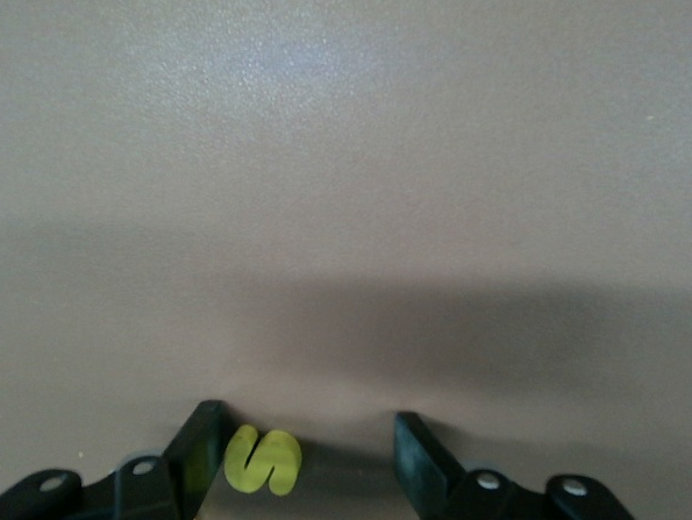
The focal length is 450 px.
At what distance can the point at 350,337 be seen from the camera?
0.143 meters

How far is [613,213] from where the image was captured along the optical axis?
13.0cm

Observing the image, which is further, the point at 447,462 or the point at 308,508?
the point at 308,508

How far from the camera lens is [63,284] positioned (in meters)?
0.150

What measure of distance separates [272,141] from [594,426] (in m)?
0.133

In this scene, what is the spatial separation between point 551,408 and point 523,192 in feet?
0.223

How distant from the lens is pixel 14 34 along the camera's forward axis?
14.0 cm

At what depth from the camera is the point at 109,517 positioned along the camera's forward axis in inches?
4.01

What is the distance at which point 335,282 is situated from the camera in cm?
14.1

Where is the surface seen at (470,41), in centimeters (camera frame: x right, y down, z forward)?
(3.5, -6.2, 12.8)

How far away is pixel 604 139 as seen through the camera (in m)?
0.128

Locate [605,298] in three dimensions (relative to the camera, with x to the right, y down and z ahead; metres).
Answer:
(0.077, 0.011, 0.134)

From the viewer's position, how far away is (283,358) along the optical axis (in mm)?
146

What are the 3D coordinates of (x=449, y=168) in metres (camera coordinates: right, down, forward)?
(0.030, -0.027, 0.133)

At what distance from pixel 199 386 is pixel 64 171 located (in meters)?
0.083

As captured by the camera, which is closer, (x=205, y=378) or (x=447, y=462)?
(x=447, y=462)

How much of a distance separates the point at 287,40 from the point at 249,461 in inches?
5.14

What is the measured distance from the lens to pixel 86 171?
14.4 centimetres

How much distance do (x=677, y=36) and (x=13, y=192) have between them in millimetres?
206

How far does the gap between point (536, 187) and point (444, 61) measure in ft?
0.149

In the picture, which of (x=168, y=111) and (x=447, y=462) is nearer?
(x=447, y=462)
